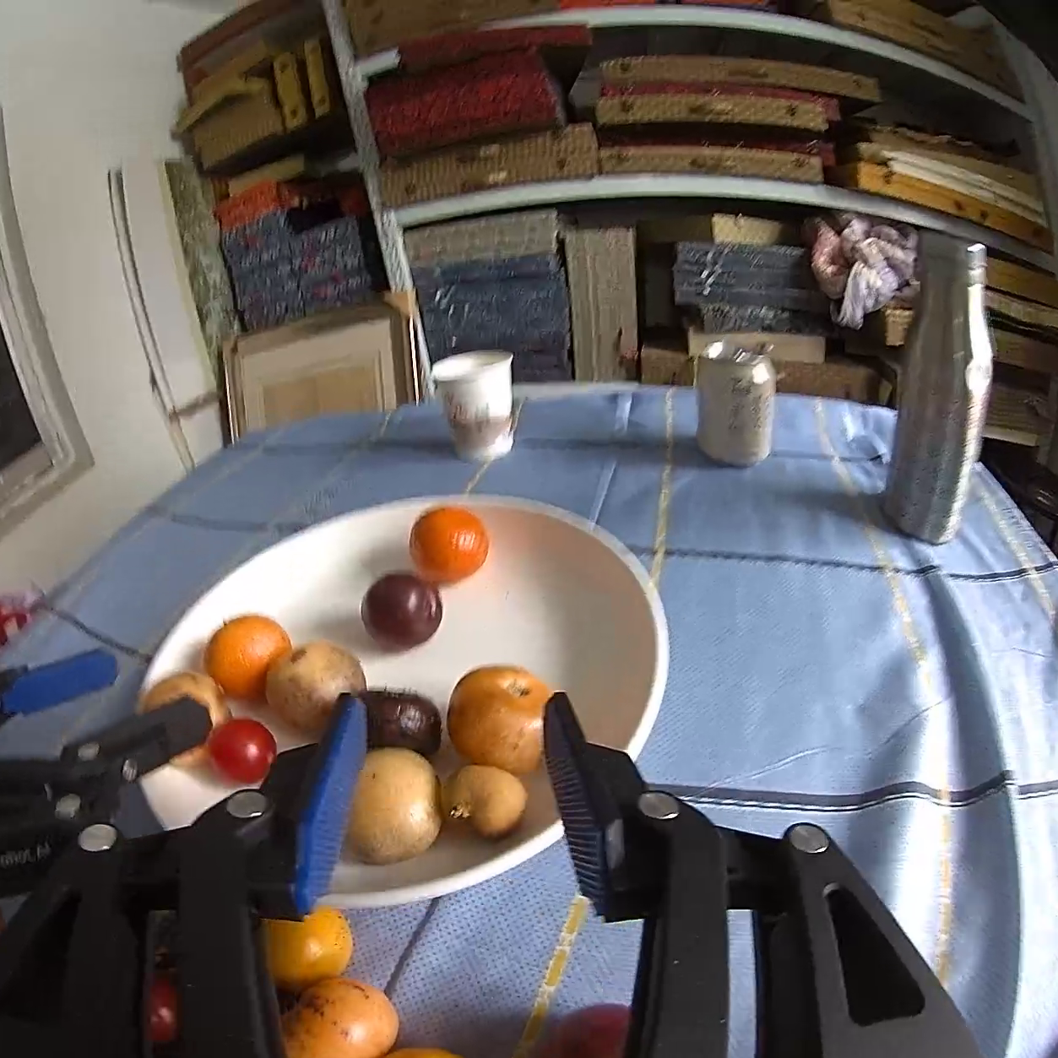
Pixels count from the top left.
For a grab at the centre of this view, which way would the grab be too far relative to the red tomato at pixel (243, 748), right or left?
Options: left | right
right
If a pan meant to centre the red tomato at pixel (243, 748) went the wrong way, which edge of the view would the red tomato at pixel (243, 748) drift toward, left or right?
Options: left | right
left
